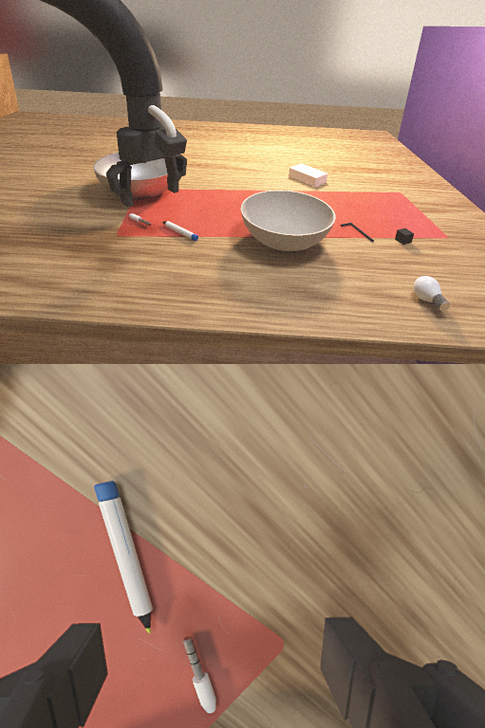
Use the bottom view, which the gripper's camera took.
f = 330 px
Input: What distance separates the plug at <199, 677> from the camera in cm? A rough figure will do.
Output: ~21 cm.
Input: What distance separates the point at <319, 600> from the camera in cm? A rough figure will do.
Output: ~21 cm.
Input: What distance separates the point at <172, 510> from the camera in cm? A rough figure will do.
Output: ~19 cm.
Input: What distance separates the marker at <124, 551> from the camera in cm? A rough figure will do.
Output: ~18 cm.
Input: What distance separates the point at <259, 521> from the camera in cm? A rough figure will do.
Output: ~19 cm.
